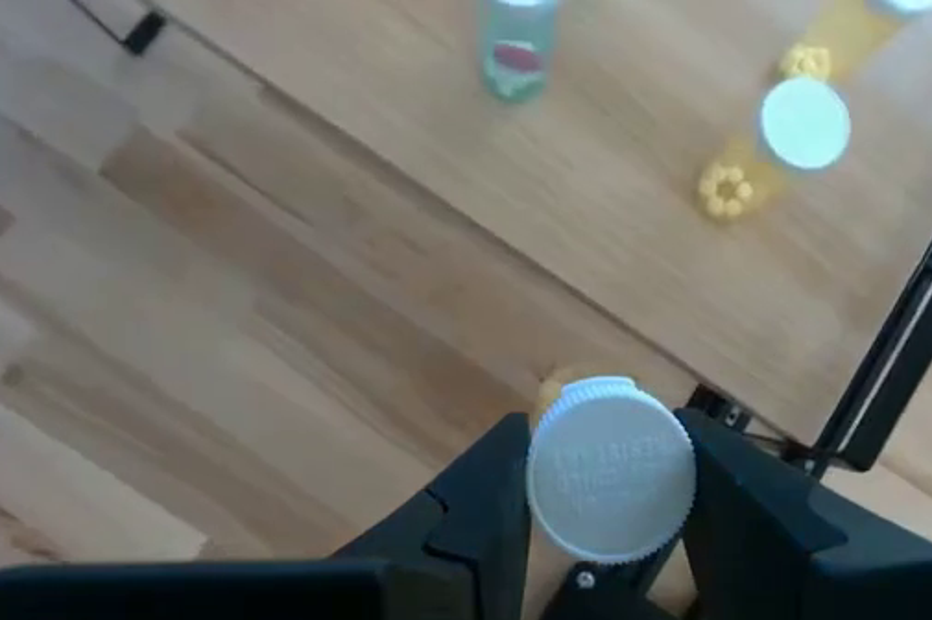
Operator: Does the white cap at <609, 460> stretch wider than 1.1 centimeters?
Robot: yep
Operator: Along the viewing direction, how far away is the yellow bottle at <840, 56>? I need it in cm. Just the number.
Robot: 21.5
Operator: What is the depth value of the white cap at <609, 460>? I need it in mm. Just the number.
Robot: 90
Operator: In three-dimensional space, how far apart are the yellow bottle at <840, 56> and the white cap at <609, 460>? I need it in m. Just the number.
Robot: 0.198
